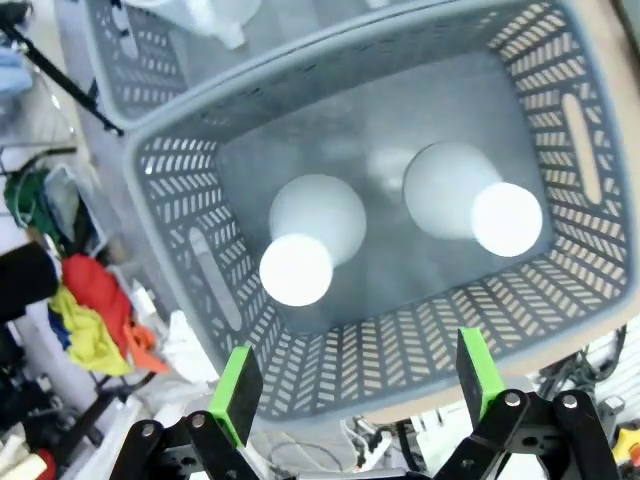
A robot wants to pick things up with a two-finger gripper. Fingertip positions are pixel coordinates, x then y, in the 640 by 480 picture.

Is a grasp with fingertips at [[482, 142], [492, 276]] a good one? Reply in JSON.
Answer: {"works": true}

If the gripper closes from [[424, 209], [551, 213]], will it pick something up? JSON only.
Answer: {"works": true}

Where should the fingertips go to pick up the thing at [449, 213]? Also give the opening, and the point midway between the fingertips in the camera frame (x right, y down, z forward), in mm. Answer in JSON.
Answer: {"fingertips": [[455, 250], [494, 158]], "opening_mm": 61, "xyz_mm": [90, -24, 201]}

